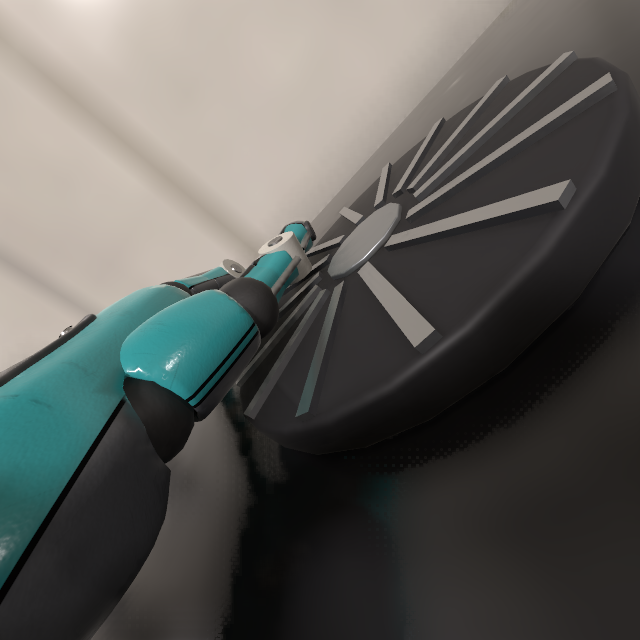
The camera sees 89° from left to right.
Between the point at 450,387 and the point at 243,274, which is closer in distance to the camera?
the point at 450,387

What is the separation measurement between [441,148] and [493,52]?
0.111 metres

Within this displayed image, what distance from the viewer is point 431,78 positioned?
23.5 cm

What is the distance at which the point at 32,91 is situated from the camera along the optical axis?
0.765 ft

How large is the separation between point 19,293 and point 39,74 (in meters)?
0.186

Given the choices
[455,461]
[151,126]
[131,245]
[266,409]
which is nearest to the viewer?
[455,461]

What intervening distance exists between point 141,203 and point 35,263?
0.388 ft

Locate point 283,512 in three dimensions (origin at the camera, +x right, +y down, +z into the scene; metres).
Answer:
(-0.006, 0.032, 0.054)

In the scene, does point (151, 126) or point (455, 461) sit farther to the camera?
point (151, 126)

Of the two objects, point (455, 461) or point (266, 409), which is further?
point (266, 409)

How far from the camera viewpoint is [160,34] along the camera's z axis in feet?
0.722

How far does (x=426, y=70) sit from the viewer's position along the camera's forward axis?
23.3 cm

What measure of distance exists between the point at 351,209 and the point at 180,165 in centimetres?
20.3

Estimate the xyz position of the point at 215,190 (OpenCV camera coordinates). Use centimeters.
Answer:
(-8.6, -10.6, 26.7)

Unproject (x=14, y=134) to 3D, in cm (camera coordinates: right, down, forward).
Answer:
(-23.0, -14.0, 24.5)

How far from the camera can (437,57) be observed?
229 millimetres

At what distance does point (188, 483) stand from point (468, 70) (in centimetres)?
21.1

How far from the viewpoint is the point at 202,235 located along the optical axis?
0.930ft

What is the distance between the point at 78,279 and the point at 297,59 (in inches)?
10.33

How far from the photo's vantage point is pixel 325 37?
0.223 meters

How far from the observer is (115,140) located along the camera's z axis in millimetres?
249

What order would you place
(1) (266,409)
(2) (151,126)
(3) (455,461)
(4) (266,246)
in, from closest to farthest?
(3) (455,461), (1) (266,409), (4) (266,246), (2) (151,126)

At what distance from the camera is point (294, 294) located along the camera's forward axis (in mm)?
103
